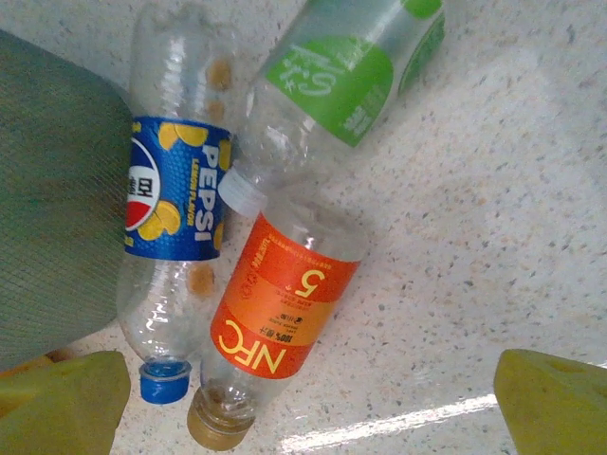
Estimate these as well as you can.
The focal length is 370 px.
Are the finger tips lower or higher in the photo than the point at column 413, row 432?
The finger tips are higher in the photo.
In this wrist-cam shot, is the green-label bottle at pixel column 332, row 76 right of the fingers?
yes
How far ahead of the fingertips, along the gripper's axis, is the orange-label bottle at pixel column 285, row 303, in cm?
7.3 cm from the fingertips.
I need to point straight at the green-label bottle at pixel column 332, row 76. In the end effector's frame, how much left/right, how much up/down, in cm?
Go 1.0 cm to the right and 6.1 cm up.
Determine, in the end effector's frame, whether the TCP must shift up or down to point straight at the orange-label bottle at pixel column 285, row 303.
You'd move down.
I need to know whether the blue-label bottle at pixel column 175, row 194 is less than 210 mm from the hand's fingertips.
yes
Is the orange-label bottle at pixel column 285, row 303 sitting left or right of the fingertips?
My answer: left.
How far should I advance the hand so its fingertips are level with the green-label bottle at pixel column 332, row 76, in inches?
Still 4.3 in.
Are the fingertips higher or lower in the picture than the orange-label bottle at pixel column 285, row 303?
In the picture, the fingertips appear lower than the orange-label bottle at pixel column 285, row 303.
